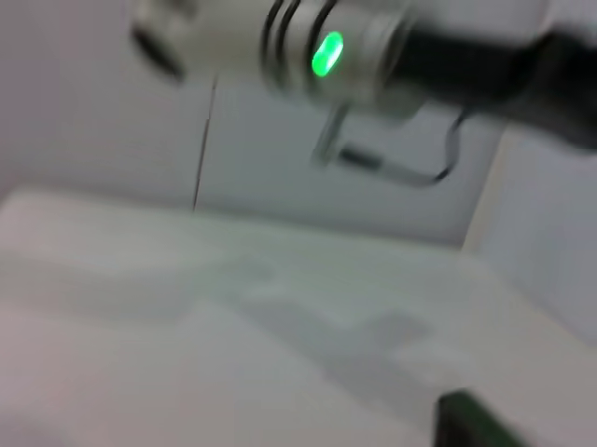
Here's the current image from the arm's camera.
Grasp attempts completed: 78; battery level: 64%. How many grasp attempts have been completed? 78 grasp attempts
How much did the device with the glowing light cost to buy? Can't tell from the photo.
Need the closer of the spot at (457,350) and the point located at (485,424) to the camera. point located at (485,424)
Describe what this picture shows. A blurry view of a white and black robot arm with a glowing green light, above a pale surface with soft shadows and in front of grey wall panels.
